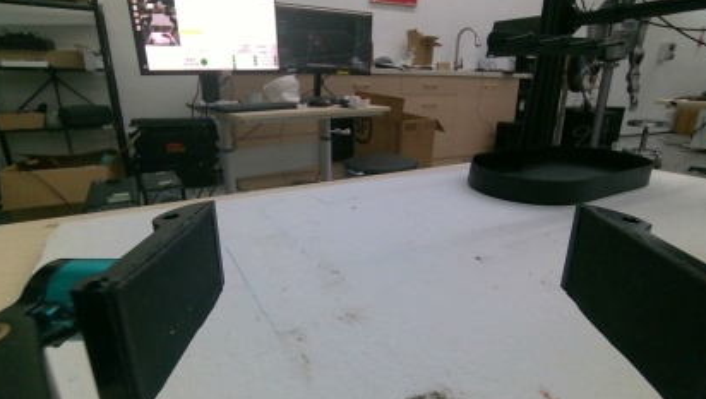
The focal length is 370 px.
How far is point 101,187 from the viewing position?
1.260 m

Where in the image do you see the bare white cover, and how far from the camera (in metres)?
[394,276], 0.279 metres

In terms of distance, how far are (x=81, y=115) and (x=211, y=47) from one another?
4.543ft

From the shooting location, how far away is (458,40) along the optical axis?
9.270 feet

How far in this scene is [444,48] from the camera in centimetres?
280.1

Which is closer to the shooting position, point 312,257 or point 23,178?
point 312,257

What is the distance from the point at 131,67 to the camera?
2208 mm

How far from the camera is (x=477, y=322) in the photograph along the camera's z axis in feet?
0.736

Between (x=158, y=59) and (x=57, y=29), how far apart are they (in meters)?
1.305

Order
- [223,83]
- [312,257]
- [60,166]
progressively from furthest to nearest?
1. [60,166]
2. [223,83]
3. [312,257]

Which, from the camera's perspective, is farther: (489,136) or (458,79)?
(489,136)

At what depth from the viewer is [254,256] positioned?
1.012 feet

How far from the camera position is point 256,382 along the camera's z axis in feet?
0.578

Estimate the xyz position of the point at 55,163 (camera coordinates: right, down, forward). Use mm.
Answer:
(-1642, -199, 2046)

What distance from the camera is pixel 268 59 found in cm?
147.1

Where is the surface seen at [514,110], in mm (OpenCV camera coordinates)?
(1251, -689, 2857)

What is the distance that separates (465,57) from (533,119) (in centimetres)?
244.2

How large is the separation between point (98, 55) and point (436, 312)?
102.74 inches
